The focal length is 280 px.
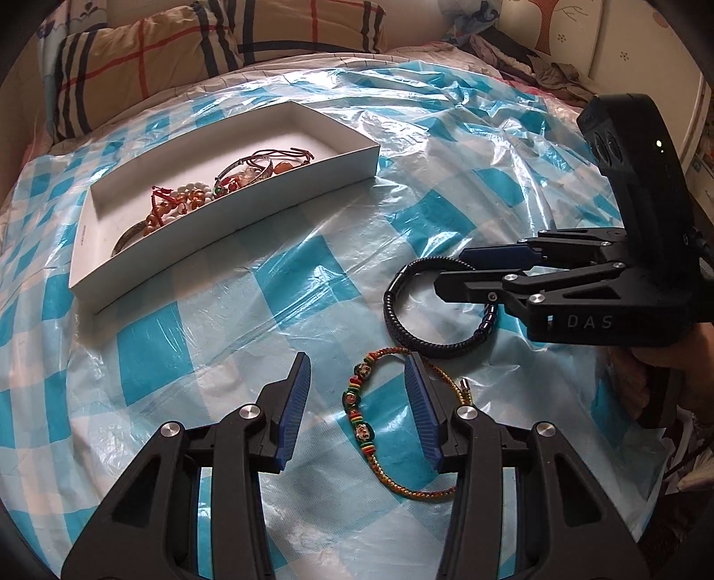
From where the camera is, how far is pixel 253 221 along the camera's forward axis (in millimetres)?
203

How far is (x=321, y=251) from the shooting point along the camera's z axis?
0.191 meters

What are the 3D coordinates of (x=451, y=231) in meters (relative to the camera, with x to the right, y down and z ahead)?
(0.077, -0.048, 0.208)

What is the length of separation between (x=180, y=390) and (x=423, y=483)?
13.3 centimetres

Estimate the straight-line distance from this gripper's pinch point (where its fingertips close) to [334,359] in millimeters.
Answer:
17

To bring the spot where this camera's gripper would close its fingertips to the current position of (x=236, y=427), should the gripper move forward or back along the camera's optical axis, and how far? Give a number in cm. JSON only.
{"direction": "back", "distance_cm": 6.2}

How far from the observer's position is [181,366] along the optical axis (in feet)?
0.429

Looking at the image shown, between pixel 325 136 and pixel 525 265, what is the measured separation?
25.5 centimetres

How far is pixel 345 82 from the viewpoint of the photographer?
50.0 centimetres

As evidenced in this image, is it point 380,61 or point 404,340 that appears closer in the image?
point 404,340

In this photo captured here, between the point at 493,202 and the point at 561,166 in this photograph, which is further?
the point at 561,166

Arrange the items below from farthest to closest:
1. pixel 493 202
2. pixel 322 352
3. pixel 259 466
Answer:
pixel 493 202 > pixel 322 352 > pixel 259 466

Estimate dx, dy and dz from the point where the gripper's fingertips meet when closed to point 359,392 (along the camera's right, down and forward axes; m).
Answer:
(0.002, 0.016, 0.002)

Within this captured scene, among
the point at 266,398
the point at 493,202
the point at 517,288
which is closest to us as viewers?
the point at 266,398

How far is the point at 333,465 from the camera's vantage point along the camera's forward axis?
10.8 centimetres

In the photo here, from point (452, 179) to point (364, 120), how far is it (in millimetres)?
157

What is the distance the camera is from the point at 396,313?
16.6 cm

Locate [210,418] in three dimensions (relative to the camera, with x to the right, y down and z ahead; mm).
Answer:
(-74, 65, 116)

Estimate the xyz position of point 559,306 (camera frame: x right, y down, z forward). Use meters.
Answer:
(0.080, 0.006, 0.086)

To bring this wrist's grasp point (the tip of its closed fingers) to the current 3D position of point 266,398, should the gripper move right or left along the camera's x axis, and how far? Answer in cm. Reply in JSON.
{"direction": "left", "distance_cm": 3.1}

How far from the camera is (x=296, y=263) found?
183 mm

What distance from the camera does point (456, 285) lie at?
150mm

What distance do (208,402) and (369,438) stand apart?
8.4cm

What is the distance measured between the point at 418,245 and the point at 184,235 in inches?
6.85

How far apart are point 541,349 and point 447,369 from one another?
61mm

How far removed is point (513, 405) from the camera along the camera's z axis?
0.382 ft

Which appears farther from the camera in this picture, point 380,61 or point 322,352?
point 380,61
